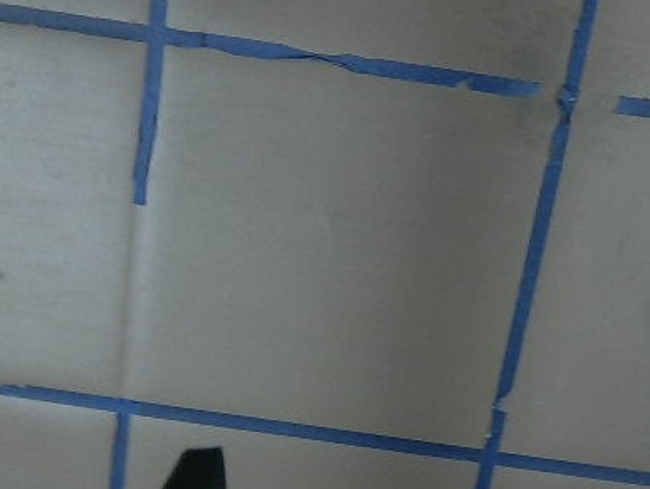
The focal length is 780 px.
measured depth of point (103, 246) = 48.6 centimetres
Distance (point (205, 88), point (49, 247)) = 14.0 centimetres
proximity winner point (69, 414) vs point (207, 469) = Point (207, 469)
